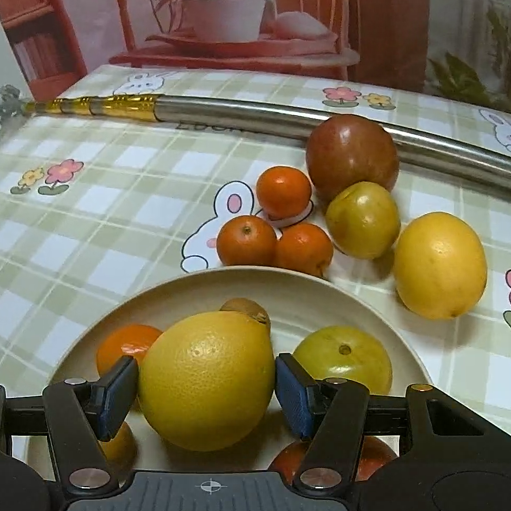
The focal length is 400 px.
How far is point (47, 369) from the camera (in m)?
0.228
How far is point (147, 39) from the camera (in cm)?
62.9
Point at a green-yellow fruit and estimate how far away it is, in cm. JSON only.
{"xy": [364, 219], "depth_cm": 20.9}
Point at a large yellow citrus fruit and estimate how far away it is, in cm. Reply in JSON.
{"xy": [207, 380], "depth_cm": 12.2}
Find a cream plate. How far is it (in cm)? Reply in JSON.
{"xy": [330, 296], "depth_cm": 19.4}
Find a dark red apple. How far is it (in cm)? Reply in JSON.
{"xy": [351, 156], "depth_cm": 22.9}
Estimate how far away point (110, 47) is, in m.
0.660
